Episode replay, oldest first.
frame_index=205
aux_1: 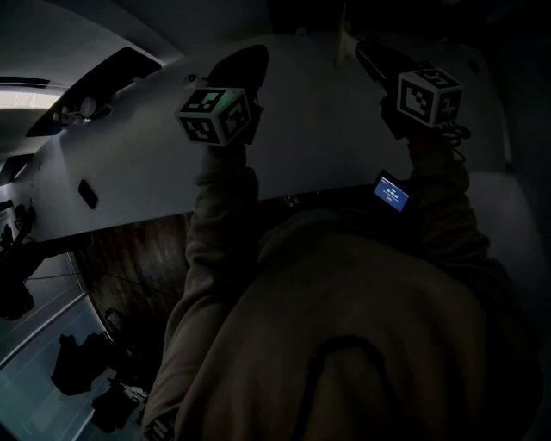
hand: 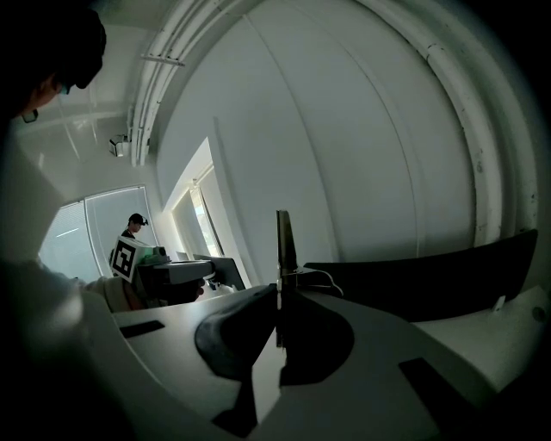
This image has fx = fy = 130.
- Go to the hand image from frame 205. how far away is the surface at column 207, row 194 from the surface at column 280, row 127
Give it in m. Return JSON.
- {"result_m": 0.944}
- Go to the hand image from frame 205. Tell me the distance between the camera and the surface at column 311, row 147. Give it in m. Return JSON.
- {"result_m": 0.408}
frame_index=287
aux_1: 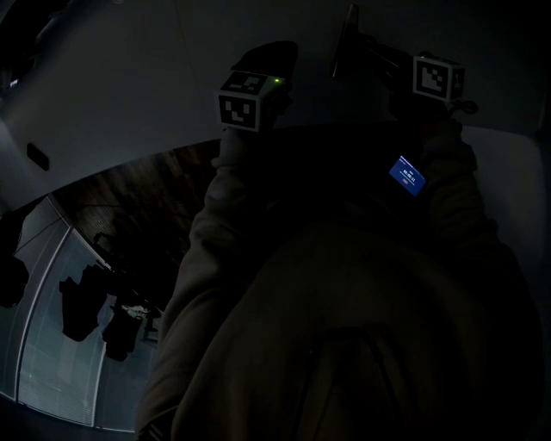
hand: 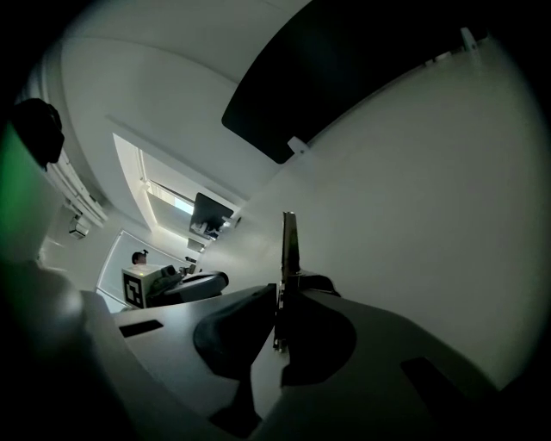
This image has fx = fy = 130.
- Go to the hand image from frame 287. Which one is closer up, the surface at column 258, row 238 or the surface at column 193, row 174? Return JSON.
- {"result": "surface at column 258, row 238"}
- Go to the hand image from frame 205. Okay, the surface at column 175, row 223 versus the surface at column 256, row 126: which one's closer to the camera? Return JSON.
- {"result": "surface at column 256, row 126"}
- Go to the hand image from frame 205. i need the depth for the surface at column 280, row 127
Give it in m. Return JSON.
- {"result_m": 0.444}
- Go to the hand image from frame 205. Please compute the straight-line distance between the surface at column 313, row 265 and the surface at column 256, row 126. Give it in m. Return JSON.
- {"result_m": 0.600}
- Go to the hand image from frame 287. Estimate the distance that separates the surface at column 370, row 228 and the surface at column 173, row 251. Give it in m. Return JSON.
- {"result_m": 2.778}
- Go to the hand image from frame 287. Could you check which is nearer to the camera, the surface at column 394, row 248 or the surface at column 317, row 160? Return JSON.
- {"result": "surface at column 394, row 248"}
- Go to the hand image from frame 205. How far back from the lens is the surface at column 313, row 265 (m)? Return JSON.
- {"result_m": 0.386}
